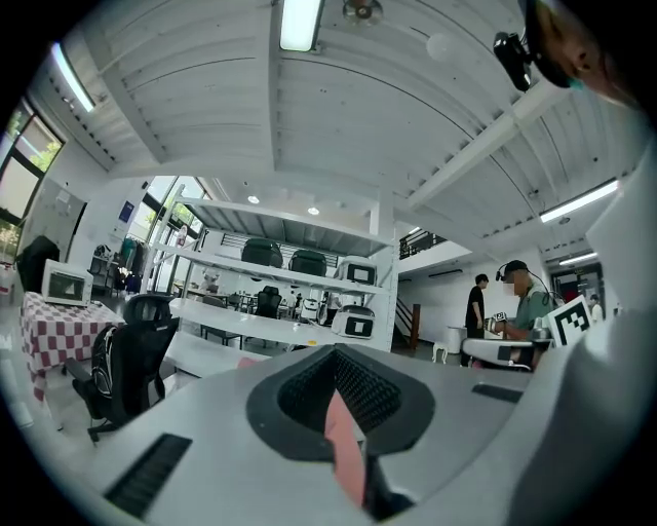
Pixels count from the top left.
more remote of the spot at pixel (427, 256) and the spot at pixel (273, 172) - the spot at pixel (427, 256)
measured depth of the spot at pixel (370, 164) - 1.56 m
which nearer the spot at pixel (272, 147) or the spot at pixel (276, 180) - the spot at pixel (272, 147)
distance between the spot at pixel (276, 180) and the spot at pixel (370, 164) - 1.10 m
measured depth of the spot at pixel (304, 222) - 1.08 m
